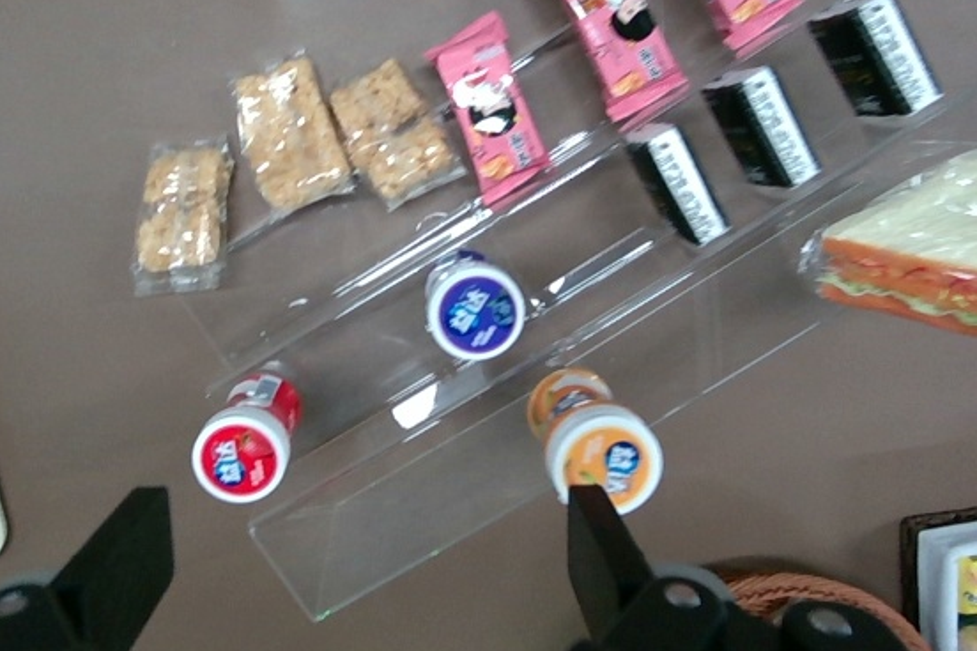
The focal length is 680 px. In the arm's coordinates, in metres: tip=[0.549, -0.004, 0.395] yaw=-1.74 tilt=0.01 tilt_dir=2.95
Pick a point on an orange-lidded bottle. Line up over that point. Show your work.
Orange-lidded bottle: pixel (604, 451)
Where the gripper would land: (409, 258)
Error right in the picture ≈ 0.099 m
Error up in the picture ≈ -0.068 m
Picture right, in the arm's axes = (cos(yaw), sin(yaw)) = (cos(-1.74), sin(-1.74)) = (-0.168, -0.986)
Picture up, in the arm's axes = (-sin(yaw), cos(yaw)) = (0.986, -0.168)
Move = error right · picture right + error up · picture up = 0.099 · (-0.168, -0.986) + (-0.068) · (0.986, -0.168) = (-0.084, -0.086) m
Target = tip + move = (0.549, -0.004) + (-0.084, -0.086) = (0.465, -0.090) m
Length of the move = √((-0.084)² + (-0.086)²) = 0.120 m
Already lined up (within 0.02 m)? 0.120 ≥ 0.02, so no
